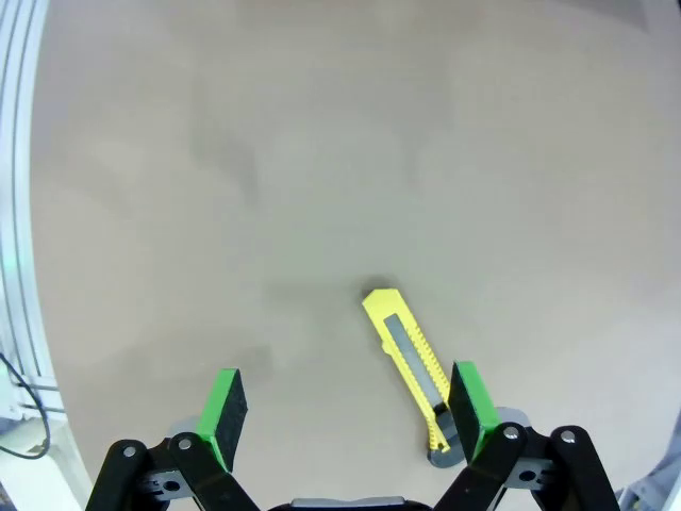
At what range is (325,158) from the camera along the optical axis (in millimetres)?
218

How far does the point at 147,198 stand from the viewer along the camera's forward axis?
21.0cm

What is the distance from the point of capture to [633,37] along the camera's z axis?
0.224 metres

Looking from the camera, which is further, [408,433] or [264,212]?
[408,433]

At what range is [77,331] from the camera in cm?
21.4

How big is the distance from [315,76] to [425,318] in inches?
6.42

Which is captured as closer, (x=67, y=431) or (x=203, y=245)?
(x=203, y=245)

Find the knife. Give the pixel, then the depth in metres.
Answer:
[409,357], 0.235 metres

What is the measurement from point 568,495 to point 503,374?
18.1cm

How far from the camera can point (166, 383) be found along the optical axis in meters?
0.226

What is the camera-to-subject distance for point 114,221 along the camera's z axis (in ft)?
0.686

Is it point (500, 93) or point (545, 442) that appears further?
point (500, 93)

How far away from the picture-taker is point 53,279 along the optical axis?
8.18 inches

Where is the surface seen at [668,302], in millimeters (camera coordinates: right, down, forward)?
(301, 37, 261)

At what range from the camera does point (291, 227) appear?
22.2cm

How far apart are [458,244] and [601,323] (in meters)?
0.147

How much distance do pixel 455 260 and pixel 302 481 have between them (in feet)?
0.614

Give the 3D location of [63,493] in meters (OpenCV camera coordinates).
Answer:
(-0.400, 0.332, 0.377)
